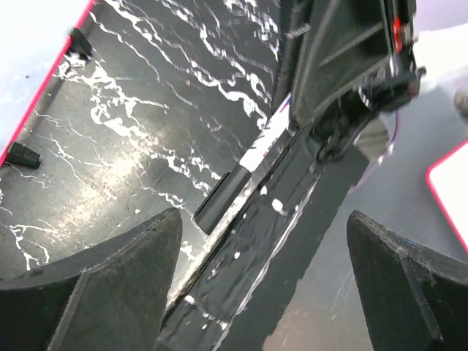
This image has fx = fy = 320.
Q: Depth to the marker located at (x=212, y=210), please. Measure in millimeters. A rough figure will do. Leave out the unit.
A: 165
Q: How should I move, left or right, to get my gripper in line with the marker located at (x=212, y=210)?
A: left
